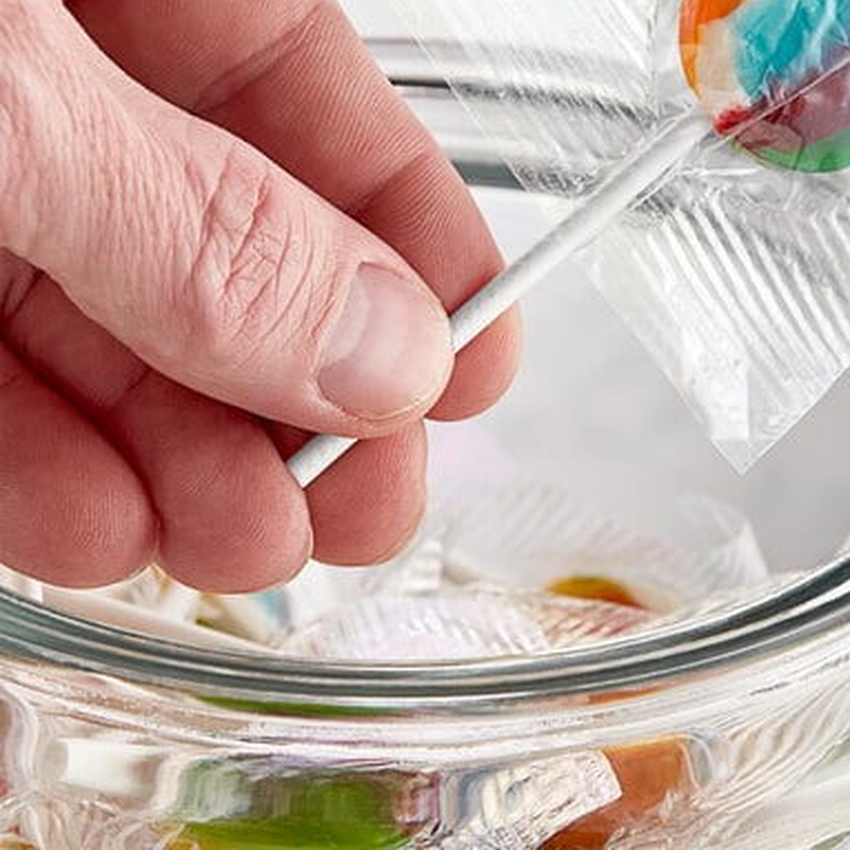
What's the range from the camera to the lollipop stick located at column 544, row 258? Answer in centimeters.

about 41.4 centimeters

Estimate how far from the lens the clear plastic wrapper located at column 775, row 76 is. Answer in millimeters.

about 412 millimeters

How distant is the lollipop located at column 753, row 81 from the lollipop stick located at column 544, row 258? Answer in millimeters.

about 29 millimeters

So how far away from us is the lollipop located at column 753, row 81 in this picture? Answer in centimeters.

about 41.2 centimeters

